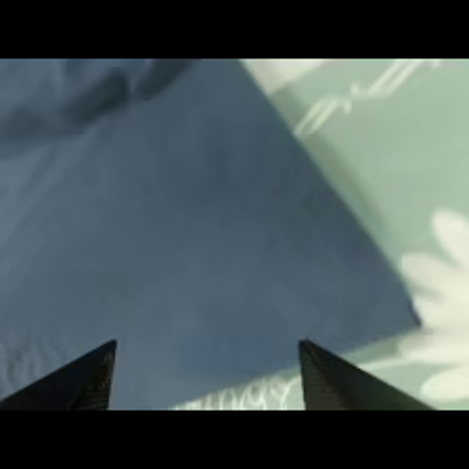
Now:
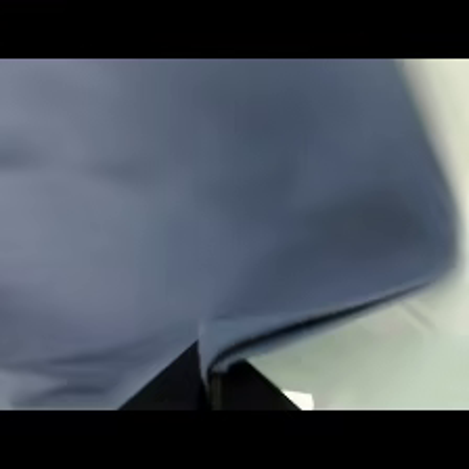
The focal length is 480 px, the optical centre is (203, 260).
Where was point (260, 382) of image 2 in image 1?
on the gripper
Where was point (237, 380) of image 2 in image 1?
on the gripper
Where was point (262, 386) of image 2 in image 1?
on the gripper
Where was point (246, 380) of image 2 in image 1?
on the gripper
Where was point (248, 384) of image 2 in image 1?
on the gripper
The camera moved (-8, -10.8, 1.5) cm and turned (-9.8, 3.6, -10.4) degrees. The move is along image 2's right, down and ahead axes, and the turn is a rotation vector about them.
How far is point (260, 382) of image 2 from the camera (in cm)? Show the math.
In image 1: it moves with the camera, so can't triangulate
Depth by eye ≈ 15.0 cm
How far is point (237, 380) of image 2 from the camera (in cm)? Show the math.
In image 1: it moves with the camera, so can't triangulate
Depth by eye ≈ 15.1 cm
